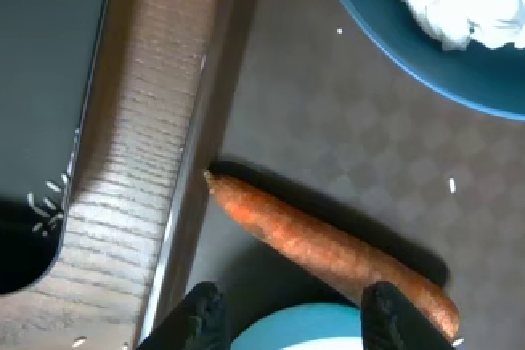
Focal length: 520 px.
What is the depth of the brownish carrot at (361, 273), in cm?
22.8
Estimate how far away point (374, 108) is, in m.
0.23
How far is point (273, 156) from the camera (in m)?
0.23
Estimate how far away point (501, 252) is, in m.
0.25
